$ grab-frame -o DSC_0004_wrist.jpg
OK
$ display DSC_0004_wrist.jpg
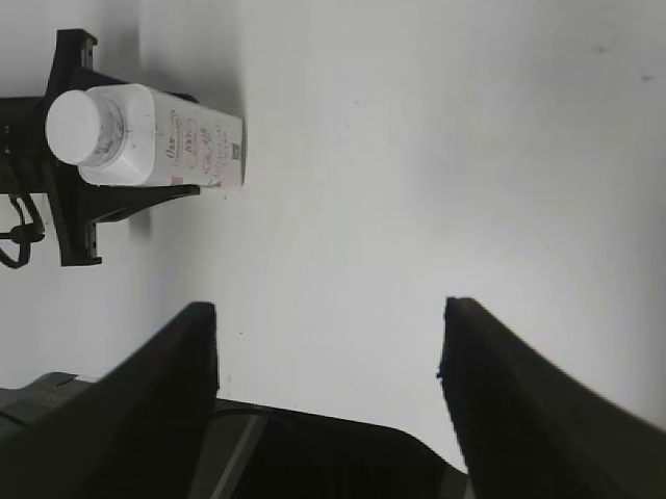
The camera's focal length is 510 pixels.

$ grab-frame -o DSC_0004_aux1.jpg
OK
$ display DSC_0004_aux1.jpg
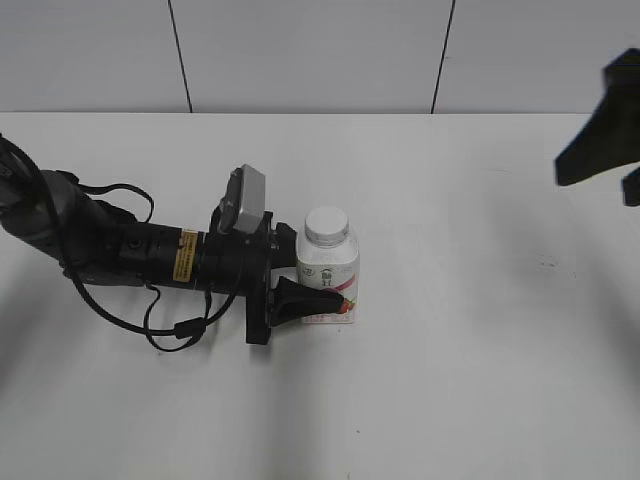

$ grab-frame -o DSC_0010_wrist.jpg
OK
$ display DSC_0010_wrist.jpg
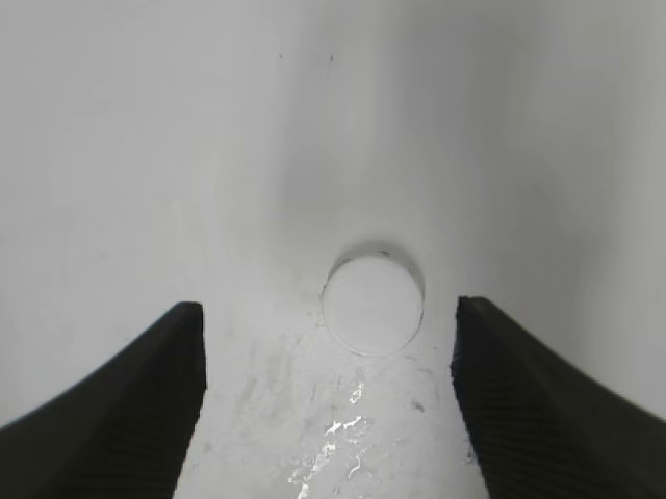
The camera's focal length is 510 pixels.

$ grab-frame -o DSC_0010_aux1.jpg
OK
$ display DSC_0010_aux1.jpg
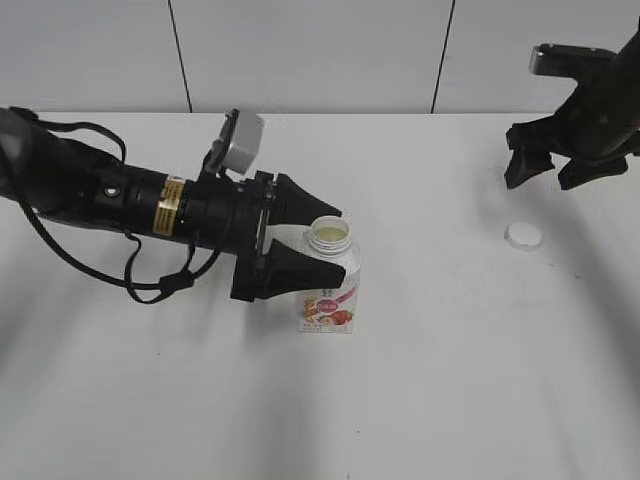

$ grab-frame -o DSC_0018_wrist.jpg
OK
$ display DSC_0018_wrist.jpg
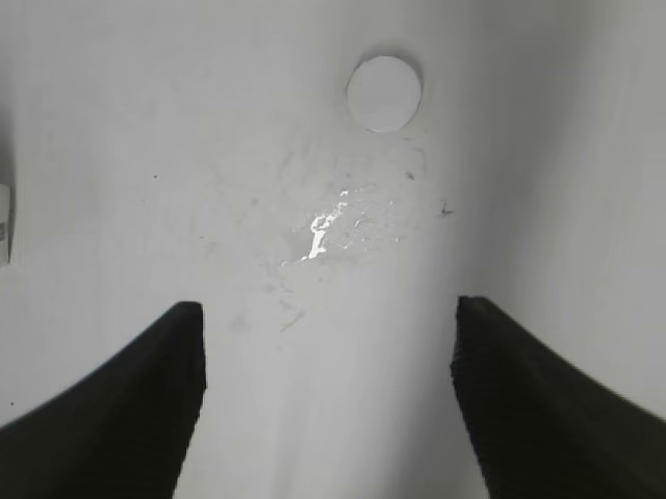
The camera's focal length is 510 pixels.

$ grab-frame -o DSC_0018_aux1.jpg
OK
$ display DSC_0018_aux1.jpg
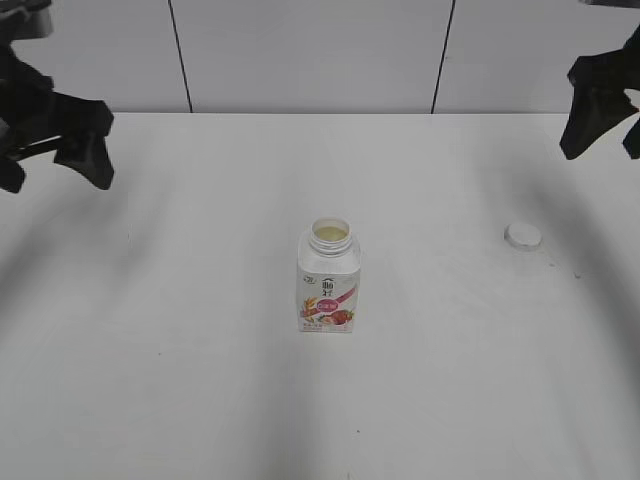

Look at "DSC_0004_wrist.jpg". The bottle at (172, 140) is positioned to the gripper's left.
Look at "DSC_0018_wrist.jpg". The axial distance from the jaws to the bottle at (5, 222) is 7.9 inches.
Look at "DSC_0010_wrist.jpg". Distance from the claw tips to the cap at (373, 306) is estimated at 3.2 inches.
